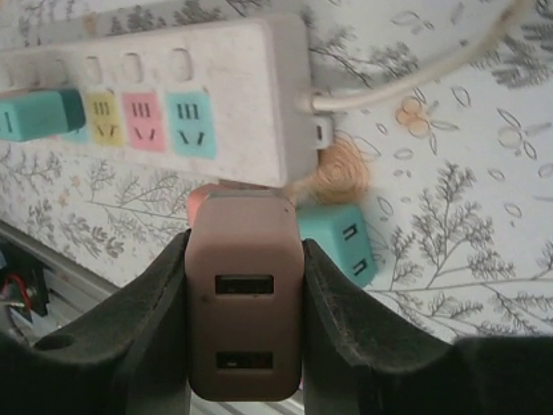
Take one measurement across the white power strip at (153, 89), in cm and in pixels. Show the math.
True span ~ 7.4 cm
Endpoints: (147, 32), (163, 167)
Apparent span = sqrt((163 - 147)**2 + (167 - 32)**2) = 136 px
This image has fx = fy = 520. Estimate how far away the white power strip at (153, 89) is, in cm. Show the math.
Depth = focal length * true span / apparent span = 520 * 7.4 / 136 = 28.3 cm
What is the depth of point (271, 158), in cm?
24.2
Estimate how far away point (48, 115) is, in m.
0.33
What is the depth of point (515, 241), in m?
0.21
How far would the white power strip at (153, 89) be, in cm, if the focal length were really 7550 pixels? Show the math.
Depth = focal length * true span / apparent span = 7550 * 7.4 / 136 = 410.8 cm
